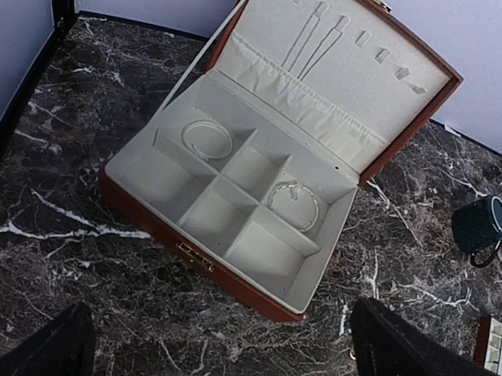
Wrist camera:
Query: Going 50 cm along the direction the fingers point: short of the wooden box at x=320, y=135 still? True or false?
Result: False
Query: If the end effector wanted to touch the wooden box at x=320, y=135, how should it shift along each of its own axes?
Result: It's 0.115 m to the right, 0.035 m down and 0.269 m forward.
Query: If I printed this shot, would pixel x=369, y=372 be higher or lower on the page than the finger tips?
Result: In the shot, pixel x=369, y=372 appears lower than the finger tips.
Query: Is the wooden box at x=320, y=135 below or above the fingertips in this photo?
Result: The wooden box at x=320, y=135 appears above the fingertips in the photo.
